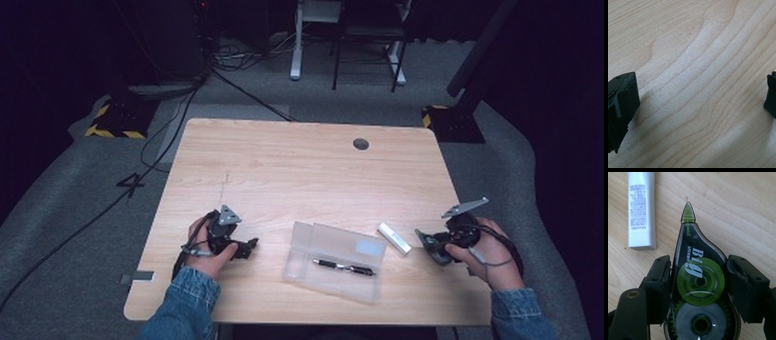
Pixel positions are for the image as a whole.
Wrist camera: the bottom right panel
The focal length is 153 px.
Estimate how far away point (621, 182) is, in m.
0.15
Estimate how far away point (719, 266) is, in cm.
8.8
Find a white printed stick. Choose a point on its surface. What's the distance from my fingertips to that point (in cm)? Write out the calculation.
Where the fingertips would meet: pixel (698, 264), depth: about 11.2 cm
White printed stick: pixel (641, 210), depth: about 12.6 cm
Forward = object depth - fingertip depth = 12.6 - 11.2 = 1.4 cm
Right of the fingertips: about -4.6 cm
Down from the fingertips: about -4.4 cm
Distance = sqrt(forward^2 + right^2 + down^2) = sqrt(1.4^2 + (-4.6)^2 + (-4.4)^2) = 6.5 cm
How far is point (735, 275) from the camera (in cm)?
8.1
